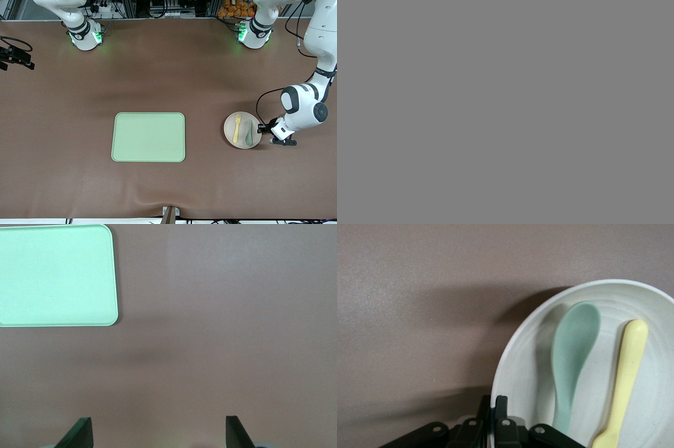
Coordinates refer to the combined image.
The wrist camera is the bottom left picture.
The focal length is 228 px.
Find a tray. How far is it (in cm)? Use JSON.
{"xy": [50, 275], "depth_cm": 61.4}
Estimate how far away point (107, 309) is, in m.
0.627
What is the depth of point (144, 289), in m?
0.608
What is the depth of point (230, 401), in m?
0.669
